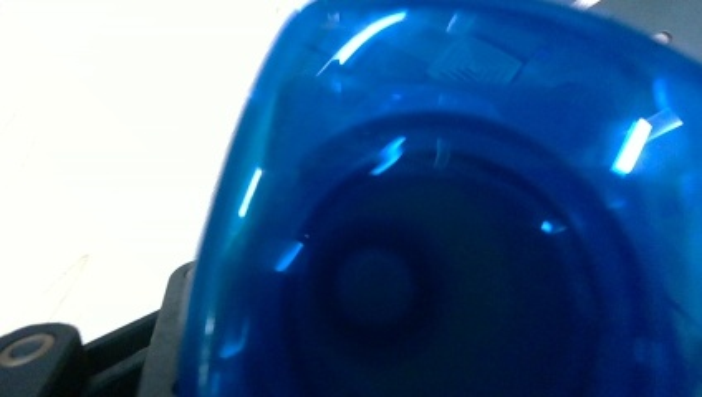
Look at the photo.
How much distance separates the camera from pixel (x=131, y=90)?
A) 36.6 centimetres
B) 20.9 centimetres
B
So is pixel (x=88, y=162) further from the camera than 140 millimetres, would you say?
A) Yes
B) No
A
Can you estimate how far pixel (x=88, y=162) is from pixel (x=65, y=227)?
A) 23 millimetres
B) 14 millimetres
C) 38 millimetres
C
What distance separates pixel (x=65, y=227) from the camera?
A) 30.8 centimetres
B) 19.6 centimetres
B
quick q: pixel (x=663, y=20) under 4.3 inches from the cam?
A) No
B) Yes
A
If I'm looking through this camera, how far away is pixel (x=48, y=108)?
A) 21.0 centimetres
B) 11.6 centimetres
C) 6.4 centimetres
A
